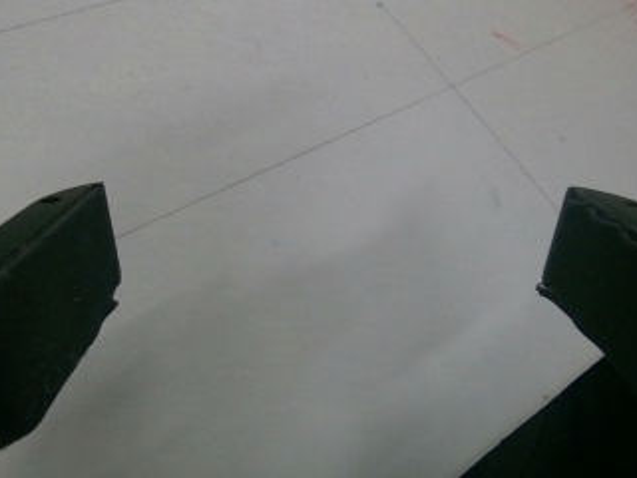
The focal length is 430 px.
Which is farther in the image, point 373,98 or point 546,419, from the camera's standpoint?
point 373,98

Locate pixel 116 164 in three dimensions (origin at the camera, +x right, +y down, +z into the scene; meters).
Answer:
(-0.065, -0.024, 0.136)

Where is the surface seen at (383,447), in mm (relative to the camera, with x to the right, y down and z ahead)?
(17, 56, 116)

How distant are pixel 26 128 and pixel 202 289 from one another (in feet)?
0.260

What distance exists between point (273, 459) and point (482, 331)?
72 mm

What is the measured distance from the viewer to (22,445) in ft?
0.334

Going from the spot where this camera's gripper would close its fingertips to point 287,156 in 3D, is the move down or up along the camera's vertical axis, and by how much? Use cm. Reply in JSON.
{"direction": "up", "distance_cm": 2.4}

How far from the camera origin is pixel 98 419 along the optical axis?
107 mm

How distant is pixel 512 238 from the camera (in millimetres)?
151

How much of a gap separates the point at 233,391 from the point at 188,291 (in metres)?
0.031

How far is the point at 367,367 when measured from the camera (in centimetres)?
12.4

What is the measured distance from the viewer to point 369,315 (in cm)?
13.0

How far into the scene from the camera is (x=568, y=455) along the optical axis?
0.409ft

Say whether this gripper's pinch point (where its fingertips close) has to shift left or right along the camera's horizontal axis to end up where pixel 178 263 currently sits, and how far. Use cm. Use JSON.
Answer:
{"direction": "left", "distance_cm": 4.3}

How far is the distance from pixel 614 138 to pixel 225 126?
15.5cm

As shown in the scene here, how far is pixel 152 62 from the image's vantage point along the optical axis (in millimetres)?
155

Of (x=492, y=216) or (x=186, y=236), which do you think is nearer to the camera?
(x=186, y=236)

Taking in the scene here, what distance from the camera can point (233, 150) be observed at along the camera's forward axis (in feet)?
0.477

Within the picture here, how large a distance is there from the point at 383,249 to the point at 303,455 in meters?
0.065

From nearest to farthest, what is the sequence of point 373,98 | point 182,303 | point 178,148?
point 182,303 < point 178,148 < point 373,98

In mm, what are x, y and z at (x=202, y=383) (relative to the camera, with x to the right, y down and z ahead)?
(-31, 39, 115)

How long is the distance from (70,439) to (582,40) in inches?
9.78

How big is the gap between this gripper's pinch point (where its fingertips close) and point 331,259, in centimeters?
3.0

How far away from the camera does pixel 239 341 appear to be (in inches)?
4.76

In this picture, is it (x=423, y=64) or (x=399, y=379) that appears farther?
(x=423, y=64)

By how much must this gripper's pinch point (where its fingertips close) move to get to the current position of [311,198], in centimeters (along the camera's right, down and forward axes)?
(-0.4, -0.9, 3.5)

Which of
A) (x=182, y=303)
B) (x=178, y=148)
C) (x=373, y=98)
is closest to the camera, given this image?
(x=182, y=303)
